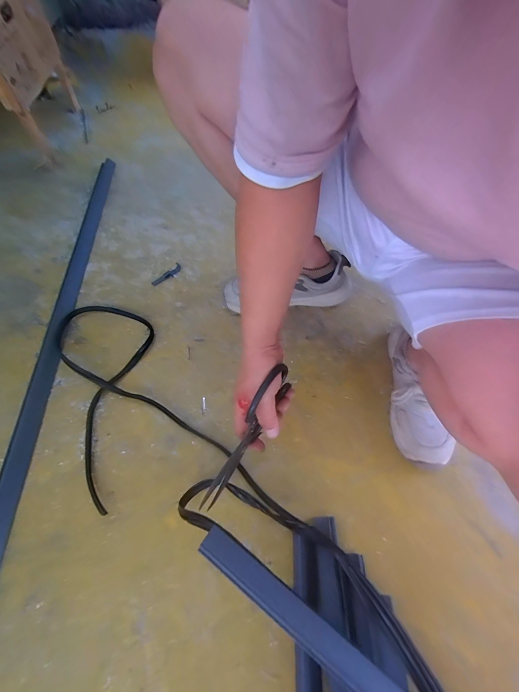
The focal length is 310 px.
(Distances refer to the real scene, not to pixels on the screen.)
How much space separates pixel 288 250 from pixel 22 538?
0.54 m

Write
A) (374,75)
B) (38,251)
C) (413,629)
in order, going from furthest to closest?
(38,251)
(413,629)
(374,75)

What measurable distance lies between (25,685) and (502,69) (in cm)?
68.5

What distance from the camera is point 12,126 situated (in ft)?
2.55

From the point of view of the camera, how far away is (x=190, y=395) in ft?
1.80

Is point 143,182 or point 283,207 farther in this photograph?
point 143,182

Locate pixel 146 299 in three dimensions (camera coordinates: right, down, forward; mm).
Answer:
(-239, -98, 649)

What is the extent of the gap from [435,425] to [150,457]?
455 millimetres

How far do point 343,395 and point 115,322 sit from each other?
46.6cm

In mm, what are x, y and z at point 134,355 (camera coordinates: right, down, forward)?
(-236, 17, 582)

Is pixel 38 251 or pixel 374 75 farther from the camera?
pixel 38 251

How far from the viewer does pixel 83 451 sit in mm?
491

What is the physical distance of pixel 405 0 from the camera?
15.6 centimetres

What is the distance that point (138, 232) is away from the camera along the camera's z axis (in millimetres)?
775

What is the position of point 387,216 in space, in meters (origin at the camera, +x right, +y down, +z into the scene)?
(0.152, -0.153, 0.366)

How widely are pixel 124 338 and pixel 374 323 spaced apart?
503mm

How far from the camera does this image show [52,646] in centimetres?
37.5

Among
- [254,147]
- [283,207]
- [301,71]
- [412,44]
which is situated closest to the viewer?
[412,44]

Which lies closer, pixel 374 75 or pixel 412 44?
pixel 412 44

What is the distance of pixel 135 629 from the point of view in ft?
1.28

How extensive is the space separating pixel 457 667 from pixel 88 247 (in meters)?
0.97

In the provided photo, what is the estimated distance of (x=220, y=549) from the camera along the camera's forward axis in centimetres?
34.6

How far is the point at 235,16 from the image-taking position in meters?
0.39
